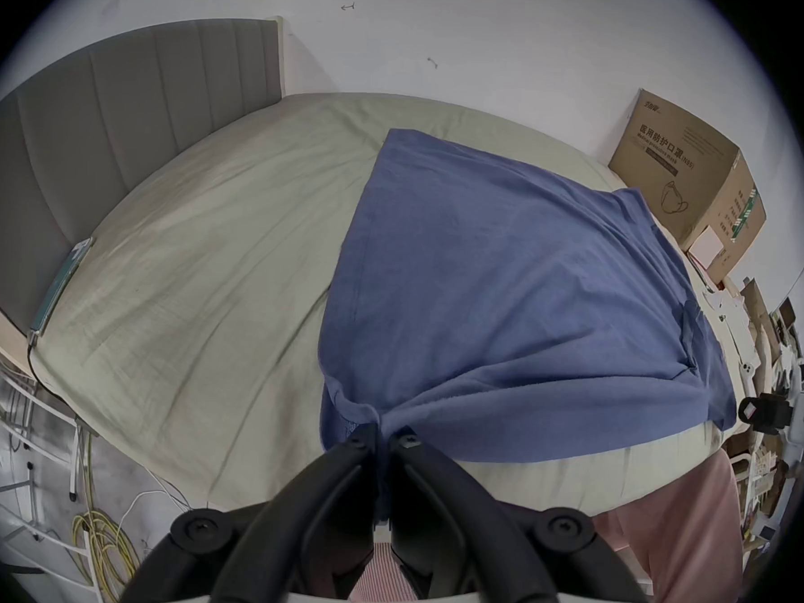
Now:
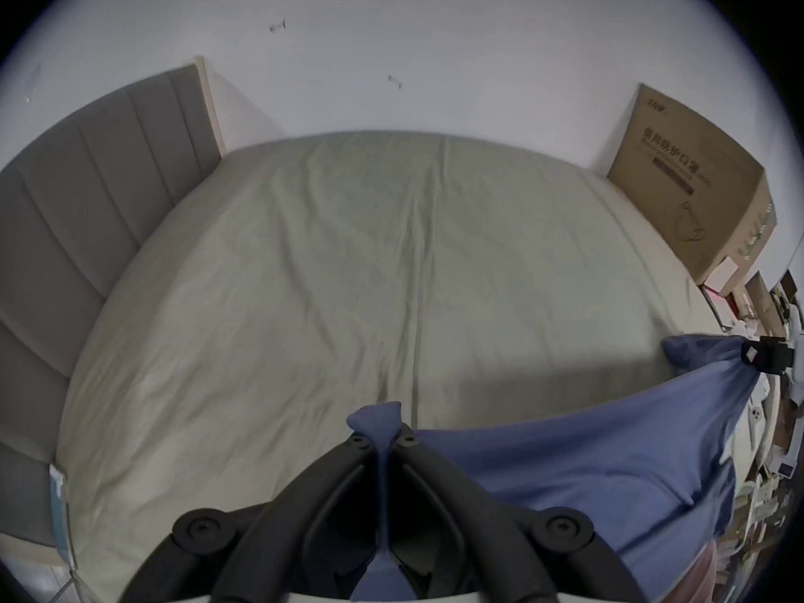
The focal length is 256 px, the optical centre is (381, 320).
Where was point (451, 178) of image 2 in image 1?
[467, 123]
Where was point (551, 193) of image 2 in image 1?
[545, 149]
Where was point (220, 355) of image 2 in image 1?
[300, 152]
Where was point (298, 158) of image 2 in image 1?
[351, 100]
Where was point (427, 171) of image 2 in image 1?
[449, 117]
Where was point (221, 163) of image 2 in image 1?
[279, 102]
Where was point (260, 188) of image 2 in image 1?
[324, 108]
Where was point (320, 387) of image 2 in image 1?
[372, 162]
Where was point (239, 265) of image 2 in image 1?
[314, 129]
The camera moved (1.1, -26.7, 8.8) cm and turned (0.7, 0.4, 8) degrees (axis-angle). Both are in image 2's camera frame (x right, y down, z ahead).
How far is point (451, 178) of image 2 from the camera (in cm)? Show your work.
In image 1: (467, 123)
Lens distortion: too large to triangulate
Depth by eye ≈ 45.0 cm
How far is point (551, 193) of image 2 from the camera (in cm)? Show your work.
In image 1: (545, 149)
Lens distortion: too large to triangulate
Depth by eye ≈ 46.2 cm
